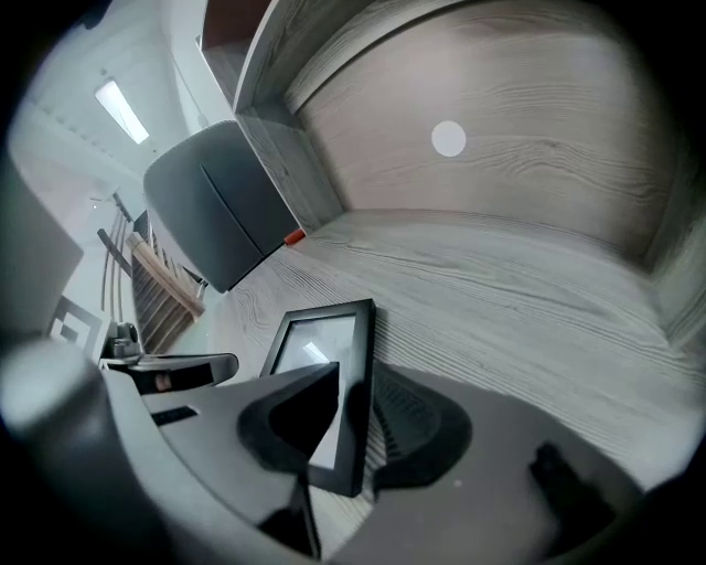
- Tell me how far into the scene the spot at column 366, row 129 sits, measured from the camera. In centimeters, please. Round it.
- 23 cm.
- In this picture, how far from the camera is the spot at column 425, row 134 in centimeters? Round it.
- Maybe 18 cm.
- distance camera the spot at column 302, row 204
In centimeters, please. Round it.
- I'd say 37 cm.
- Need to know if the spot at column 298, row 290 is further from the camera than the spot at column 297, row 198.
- No.
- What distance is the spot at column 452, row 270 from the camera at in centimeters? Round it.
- Maybe 16 cm.
